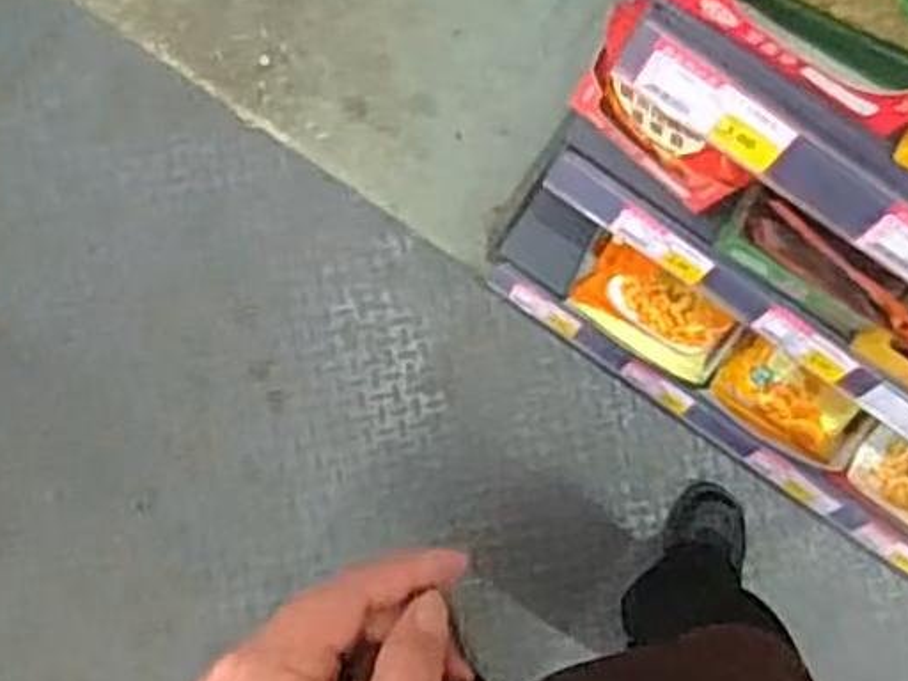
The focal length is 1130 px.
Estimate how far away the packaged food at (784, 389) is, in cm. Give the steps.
Endpoints: (725, 359), (849, 435)
True span ≈ 14.5 cm
Apparent span = √((849 - 725)² + (435 - 359)²) = 145 px
Depth = focal length × true span / apparent span = 1130 × 14.5 / 145 = 113.0 cm
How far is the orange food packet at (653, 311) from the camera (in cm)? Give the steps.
Endpoints: (582, 272), (723, 357)
True span ≈ 16.1 cm
Apparent span = √((723 - 582)² + (357 - 272)²) = 165 px
Depth = focal length × true span / apparent span = 1130 × 16.1 / 165 = 110.3 cm
